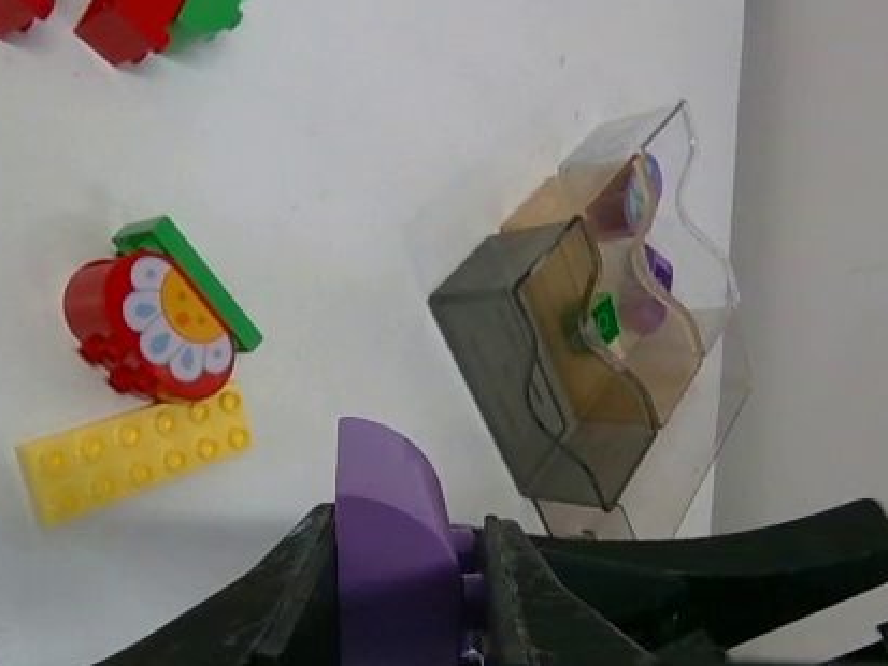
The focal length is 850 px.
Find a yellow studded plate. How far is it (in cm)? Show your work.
Position in the image: (132, 458)
Opposite edges: (25, 488), (248, 421)
Size in the image = sqrt((248 - 25)**2 + (488 - 421)**2) = 233 px
Actual size ~ 9.6 cm
Depth = focal length * actual size / size in the image = 850 * 9.6 / 233 = 35.0 cm
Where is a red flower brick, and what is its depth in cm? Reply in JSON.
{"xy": [153, 314], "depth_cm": 31.4}
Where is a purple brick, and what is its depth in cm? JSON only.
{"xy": [396, 602], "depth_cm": 13.1}
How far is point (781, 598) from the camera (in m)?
0.196
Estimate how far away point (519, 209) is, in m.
0.529
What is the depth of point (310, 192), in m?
0.409
